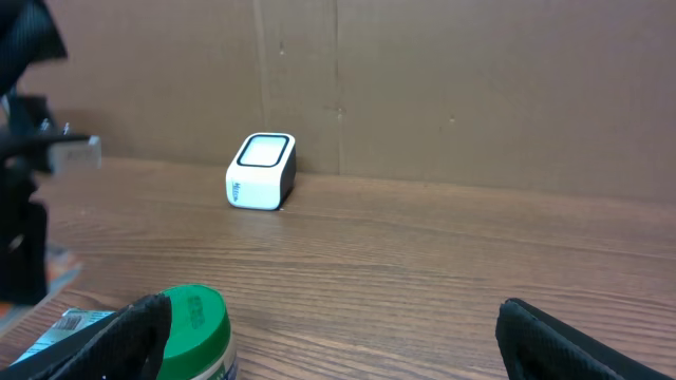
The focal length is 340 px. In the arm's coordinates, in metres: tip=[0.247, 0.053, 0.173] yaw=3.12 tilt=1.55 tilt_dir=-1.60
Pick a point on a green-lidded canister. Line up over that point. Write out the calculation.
Green-lidded canister: at (201, 358)
Spot straight below the gripper: below the image
Offset right in the image ≈ -0.085 m
Offset up in the image ≈ 0.072 m
Image right, in the arm's axes = (cos(yaw), sin(yaw)) = (cos(3.12), sin(3.12)) = (-1.000, 0.022)
Image up, in the arm's axes = (-sin(yaw), cos(yaw)) = (-0.022, -1.000)
Move = offset right × image right + offset up × image up = -0.085 × (-1.000, 0.022) + 0.072 × (-0.022, -1.000) = (0.083, -0.074) m
Goal = tip + move = (0.247, 0.053) + (0.083, -0.074) = (0.330, -0.021) m
Length of the move = √(0.083² + (-0.074)²) = 0.111 m
Lined up already (within 0.02 m)? 0.111 ≥ 0.02, so no
